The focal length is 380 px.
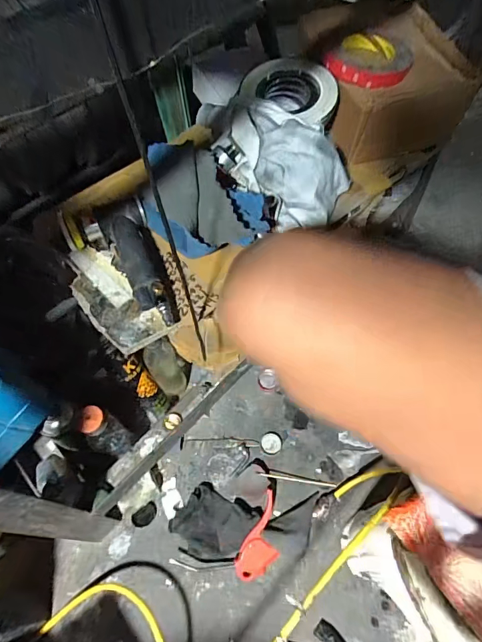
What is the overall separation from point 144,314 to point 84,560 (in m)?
0.45

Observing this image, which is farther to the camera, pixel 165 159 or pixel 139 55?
pixel 165 159

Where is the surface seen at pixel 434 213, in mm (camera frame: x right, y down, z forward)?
(490, -272, 960)

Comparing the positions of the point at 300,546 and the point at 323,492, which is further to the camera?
the point at 323,492

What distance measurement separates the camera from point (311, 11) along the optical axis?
0.60m

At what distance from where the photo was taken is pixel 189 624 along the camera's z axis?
57.3 centimetres

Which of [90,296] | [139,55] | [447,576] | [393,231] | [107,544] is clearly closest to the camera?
[139,55]

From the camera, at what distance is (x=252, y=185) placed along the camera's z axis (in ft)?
1.64

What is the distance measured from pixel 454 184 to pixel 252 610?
1.16 meters

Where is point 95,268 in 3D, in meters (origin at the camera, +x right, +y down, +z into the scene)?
(-0.187, -0.067, 0.487)

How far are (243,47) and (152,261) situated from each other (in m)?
0.39

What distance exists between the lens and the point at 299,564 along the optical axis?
1.982ft

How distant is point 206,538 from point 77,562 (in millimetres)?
218

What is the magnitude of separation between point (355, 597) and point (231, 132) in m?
0.69

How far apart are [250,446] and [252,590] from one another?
0.22 m

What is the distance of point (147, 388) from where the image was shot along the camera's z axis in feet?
2.23

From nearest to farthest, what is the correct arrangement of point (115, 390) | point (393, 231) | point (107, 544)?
1. point (107, 544)
2. point (115, 390)
3. point (393, 231)

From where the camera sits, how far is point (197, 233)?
1.458ft

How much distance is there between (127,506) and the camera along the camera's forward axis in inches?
24.68

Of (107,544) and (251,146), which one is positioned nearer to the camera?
(251,146)

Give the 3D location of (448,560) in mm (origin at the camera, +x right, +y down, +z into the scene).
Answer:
(204, 235, 371)

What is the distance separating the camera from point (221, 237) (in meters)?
0.44

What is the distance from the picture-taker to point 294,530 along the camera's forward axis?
59.5cm
